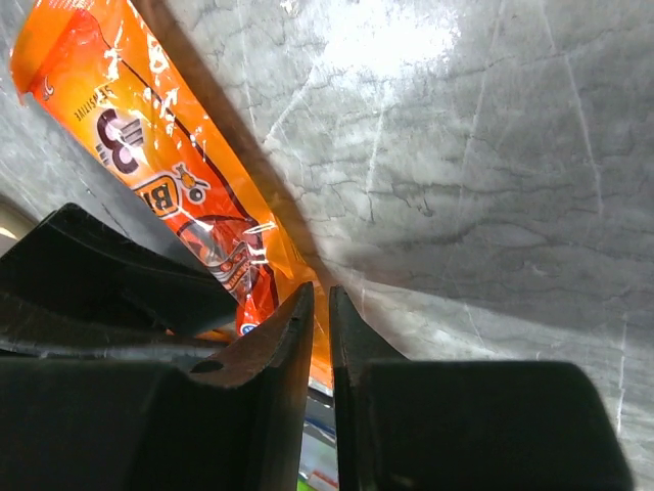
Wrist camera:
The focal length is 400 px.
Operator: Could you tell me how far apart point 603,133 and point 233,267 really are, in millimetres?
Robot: 124
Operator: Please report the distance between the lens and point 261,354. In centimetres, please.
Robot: 8.5
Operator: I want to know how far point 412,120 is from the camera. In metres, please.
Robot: 0.093
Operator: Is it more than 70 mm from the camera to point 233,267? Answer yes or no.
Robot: Yes.
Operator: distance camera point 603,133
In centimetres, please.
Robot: 7.3
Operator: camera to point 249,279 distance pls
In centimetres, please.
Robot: 15.6
